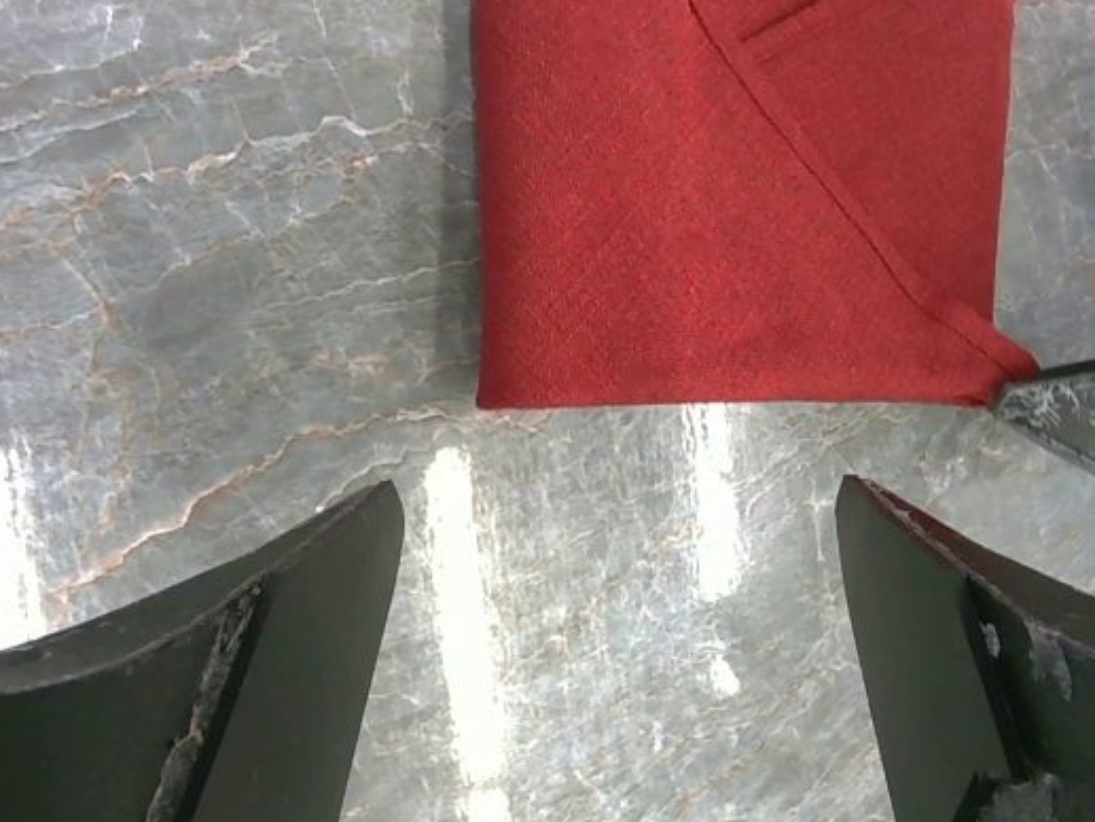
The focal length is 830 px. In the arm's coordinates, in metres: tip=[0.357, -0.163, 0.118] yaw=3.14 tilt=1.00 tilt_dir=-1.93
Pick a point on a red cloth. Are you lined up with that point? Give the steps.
Red cloth: pixel (744, 87)
Spot straight below the gripper: (444, 473)
Error right in the picture ≈ 0.102 m
Error up in the picture ≈ 0.130 m
Picture right, in the arm's axes = (cos(yaw), sin(yaw)) = (cos(3.14), sin(3.14)) = (-1.000, 0.002)
Picture up, in the arm's axes = (-sin(yaw), cos(yaw)) = (-0.002, -1.000)
Move = error right × picture right + error up × picture up = 0.102 × (-1.000, 0.002) + 0.130 × (-0.002, -1.000) = (-0.102, -0.130) m
Goal = tip + move = (0.357, -0.163) + (-0.102, -0.130) = (0.255, -0.293) m
Distance to move = √((-0.102)² + (-0.130)²) = 0.165 m
Lined up (within 0.02 m)? 0.165 ≥ 0.02, so no
